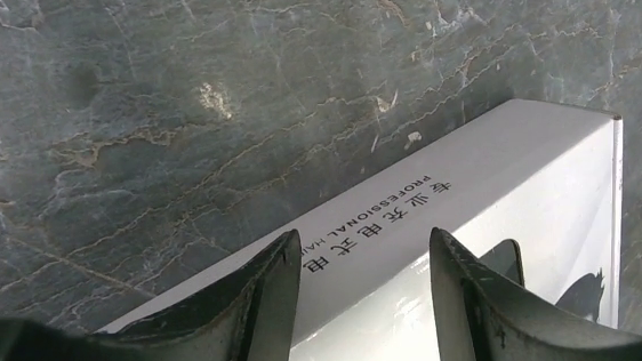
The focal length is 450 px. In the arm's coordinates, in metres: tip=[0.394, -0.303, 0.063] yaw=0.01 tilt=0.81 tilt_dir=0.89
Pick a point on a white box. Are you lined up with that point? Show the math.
White box: pixel (529, 174)
Spot straight below the gripper: (299, 200)
Offset right in the picture ≈ 0.075 m
Offset up in the picture ≈ 0.012 m
Picture right, in the arm's axes = (cos(yaw), sin(yaw)) = (cos(0.01), sin(0.01)) = (1.000, 0.010)
Picture up, in the arm's axes = (-sin(yaw), cos(yaw)) = (-0.010, 1.000)
Move = offset right × picture right + offset up × picture up = 0.075 × (1.000, 0.010) + 0.012 × (-0.010, 1.000) = (0.075, 0.013) m
Goal = tip + move = (0.394, -0.303) + (0.075, 0.013) = (0.469, -0.290) m
Length of the move = √(0.075² + 0.013²) = 0.076 m
Lined up (within 0.02 m)? 0.076 ≥ 0.02, so no
